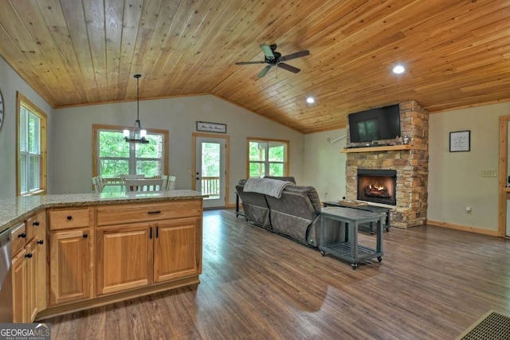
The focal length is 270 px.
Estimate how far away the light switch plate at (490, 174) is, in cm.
484.8
